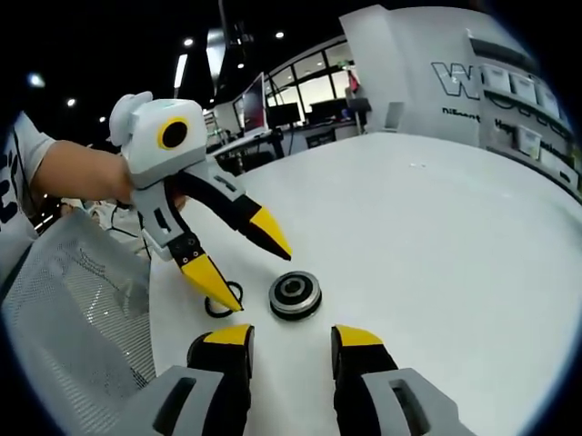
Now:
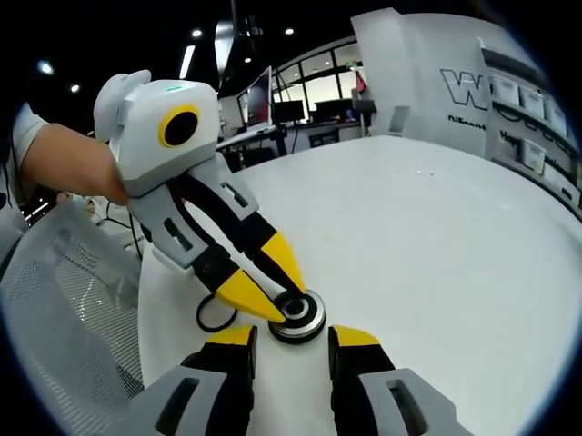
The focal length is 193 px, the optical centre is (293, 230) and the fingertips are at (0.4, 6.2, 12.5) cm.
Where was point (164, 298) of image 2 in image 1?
[174, 294]
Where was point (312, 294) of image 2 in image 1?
[308, 275]
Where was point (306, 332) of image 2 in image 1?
[302, 307]
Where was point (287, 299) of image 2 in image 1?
[286, 279]
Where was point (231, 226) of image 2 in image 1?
[224, 208]
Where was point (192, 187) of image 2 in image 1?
[188, 182]
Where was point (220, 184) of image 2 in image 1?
[213, 177]
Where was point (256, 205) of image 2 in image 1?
[244, 190]
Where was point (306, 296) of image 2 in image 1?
[302, 277]
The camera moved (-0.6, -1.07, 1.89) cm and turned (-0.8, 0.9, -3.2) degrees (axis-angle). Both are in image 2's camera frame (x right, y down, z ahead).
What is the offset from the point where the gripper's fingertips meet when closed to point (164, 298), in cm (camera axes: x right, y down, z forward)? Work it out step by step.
In image 1: (174, 294)
Lens distortion: too large to triangulate
Depth ≈ 17.5 cm
Right of the camera ≈ -14.7 cm
Down from the camera ≈ 7.7 cm
From the fingertips = (right, down, depth) − fingertips = (-14.7, 7.7, 17.5) − (0.4, 6.2, 12.5) = (-15.1, 1.5, 5.0) cm
Between the fingers? no
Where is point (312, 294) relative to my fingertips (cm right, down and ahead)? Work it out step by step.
In image 1: (308, 275)
Lens distortion: too large to triangulate
Depth ≈ 13.8 cm
Right of the camera ≈ 1.4 cm
Down from the camera ≈ 4.8 cm
From the fingertips = (right, down, depth) − fingertips = (1.4, 4.8, 13.8) − (0.4, 6.2, 12.5) = (1.0, -1.4, 1.3) cm
Between the fingers? maybe
